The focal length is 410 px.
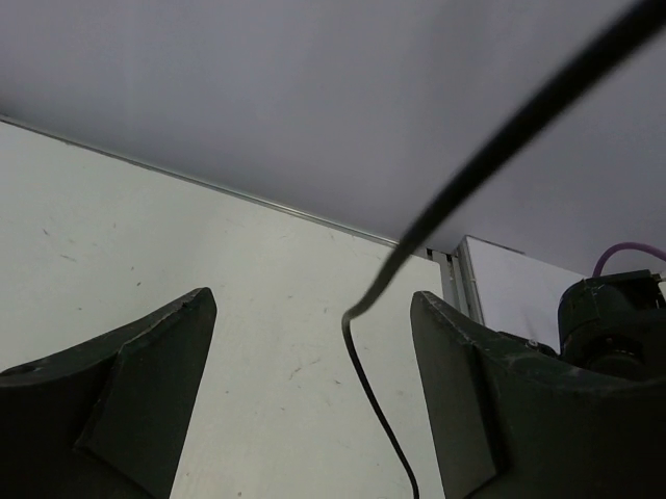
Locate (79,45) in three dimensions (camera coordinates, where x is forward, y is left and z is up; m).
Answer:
(0.518, 0.315, 0.267)

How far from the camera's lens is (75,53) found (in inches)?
20.64

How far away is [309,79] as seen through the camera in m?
0.50

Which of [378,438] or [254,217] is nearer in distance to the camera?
[378,438]

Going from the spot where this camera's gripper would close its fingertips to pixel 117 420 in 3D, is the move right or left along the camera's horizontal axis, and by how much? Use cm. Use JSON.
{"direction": "left", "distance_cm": 3.7}

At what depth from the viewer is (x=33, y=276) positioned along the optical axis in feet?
1.13

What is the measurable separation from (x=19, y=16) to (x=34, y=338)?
0.45 meters

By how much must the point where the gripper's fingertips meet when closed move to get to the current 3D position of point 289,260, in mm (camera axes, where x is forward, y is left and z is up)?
(304, 34, 9)

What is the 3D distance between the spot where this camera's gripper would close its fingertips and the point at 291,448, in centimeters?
18.4

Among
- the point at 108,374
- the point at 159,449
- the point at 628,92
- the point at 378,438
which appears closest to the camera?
the point at 108,374

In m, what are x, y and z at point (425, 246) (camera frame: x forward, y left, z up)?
(0.595, -0.145, 0.009)

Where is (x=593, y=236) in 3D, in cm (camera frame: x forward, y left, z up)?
(57.6, -38.2, 2.4)

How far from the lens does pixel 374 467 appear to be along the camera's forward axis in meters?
0.29

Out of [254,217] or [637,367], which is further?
[254,217]

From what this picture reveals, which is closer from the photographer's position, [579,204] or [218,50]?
[218,50]

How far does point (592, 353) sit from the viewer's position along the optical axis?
28.0cm

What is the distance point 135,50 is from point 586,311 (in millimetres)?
565

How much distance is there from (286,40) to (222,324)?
0.34 metres

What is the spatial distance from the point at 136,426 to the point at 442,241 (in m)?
0.55

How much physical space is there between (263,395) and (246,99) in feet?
1.23

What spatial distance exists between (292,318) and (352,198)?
244 mm

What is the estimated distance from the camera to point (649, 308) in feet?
0.90

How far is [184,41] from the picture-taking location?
1.624ft

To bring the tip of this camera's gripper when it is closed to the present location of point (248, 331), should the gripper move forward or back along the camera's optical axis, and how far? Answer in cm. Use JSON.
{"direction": "forward", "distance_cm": 21.0}

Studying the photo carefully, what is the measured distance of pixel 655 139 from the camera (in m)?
0.49

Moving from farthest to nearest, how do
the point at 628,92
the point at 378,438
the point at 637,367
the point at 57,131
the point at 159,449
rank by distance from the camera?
the point at 57,131 > the point at 628,92 > the point at 378,438 > the point at 637,367 > the point at 159,449

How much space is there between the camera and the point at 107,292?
35.0 cm
